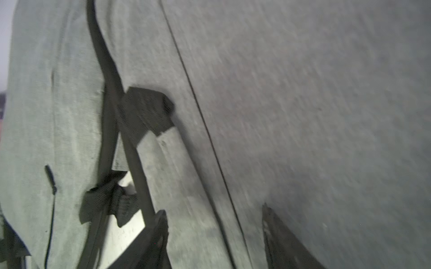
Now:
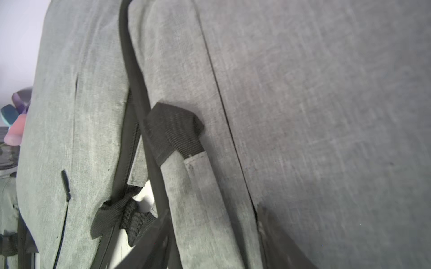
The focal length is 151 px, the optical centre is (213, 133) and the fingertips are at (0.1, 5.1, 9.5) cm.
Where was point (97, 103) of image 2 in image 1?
[75, 94]
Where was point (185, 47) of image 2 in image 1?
[152, 33]
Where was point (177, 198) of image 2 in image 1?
[154, 175]
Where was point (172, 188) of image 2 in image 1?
[149, 166]
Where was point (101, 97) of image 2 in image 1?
[78, 88]
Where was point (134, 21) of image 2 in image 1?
[102, 13]
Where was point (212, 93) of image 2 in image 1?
[179, 72]
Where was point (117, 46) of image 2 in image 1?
[89, 38]
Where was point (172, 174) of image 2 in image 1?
[147, 153]
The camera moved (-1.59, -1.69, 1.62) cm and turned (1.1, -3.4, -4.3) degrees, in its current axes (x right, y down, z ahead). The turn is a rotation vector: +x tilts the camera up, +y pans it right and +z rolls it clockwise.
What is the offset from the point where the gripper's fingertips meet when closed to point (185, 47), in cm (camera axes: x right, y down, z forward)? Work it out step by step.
Match in image 1: (152, 33)
Lens distortion: small, but non-square pixels can throw off triangulation
Estimated depth ≈ 11.2 cm
Right of the camera ≈ -2.0 cm
Down from the camera ≈ -5.9 cm
Offset = (right, down, depth) - fingertips = (-2.0, -5.9, 11.2) - (0.1, 5.1, 9.5) = (-2.1, -11.0, 1.7) cm
Is that point where the fingertips would close? no
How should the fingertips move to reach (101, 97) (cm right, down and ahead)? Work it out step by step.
Match in image 1: (78, 88)
Lens distortion: small, but non-square pixels can throw off triangulation
Estimated depth ≈ 15.4 cm
Right of the camera ≈ -11.4 cm
Down from the camera ≈ -3.4 cm
Offset = (right, down, depth) - fingertips = (-11.4, -3.4, 15.4) - (0.1, 5.1, 9.5) = (-11.5, -8.5, 5.9) cm
Is that point where the fingertips would close? no
